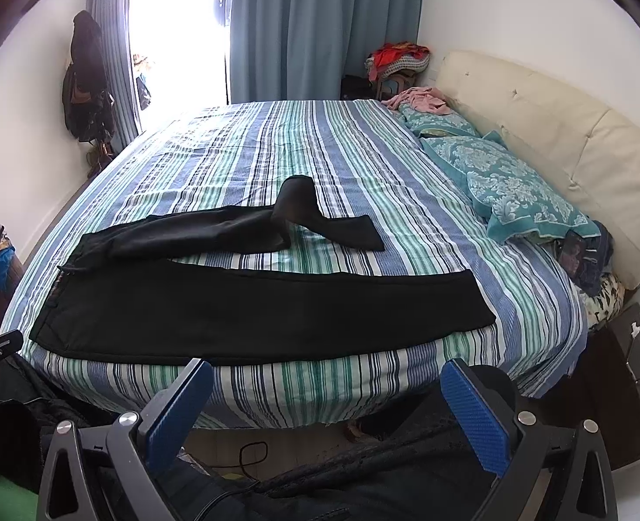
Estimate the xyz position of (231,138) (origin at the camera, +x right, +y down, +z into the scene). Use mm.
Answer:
(-360, -506, 983)

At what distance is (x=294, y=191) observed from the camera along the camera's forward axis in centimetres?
50.9

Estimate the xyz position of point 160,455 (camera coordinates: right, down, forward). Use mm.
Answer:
(-51, 60, 57)

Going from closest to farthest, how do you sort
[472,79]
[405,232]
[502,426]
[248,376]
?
[502,426], [248,376], [405,232], [472,79]

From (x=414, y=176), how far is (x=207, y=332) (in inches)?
28.87

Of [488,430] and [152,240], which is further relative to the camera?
[152,240]

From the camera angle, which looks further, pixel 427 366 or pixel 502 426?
pixel 427 366

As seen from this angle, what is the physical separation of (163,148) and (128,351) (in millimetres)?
963

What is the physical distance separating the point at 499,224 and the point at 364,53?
225.0cm

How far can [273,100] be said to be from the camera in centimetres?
213.6

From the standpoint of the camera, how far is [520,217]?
1.700 feet

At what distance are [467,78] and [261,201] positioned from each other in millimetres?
1314

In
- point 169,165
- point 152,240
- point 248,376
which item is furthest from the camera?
point 169,165

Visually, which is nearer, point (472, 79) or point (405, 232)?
point (405, 232)

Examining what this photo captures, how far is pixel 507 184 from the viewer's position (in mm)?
592

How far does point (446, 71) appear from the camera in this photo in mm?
1201

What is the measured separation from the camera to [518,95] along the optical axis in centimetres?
73.4

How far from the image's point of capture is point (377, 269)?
1.550 ft

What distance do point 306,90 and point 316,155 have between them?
5.268 ft

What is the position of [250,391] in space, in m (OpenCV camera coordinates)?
(-0.091, 0.167, 0.309)

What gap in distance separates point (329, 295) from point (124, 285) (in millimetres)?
371

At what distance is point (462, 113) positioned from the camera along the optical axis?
3.739 ft

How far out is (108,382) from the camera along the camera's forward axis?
0.280 metres
